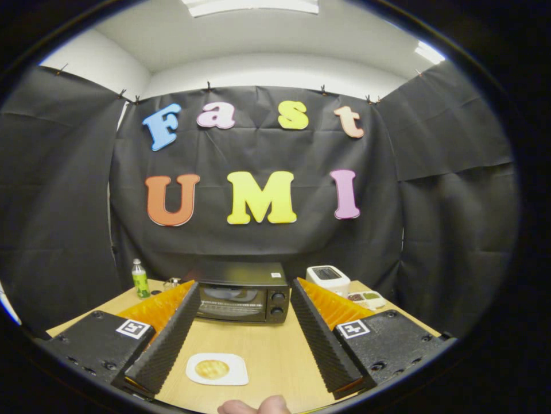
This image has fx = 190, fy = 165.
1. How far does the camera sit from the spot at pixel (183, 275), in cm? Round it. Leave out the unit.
81
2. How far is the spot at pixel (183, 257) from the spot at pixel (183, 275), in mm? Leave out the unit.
108
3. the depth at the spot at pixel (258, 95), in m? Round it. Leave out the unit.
1.04
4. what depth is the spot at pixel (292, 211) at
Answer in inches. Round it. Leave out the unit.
37
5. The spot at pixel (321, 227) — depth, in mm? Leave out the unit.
933
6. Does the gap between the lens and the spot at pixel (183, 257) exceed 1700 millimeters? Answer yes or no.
no
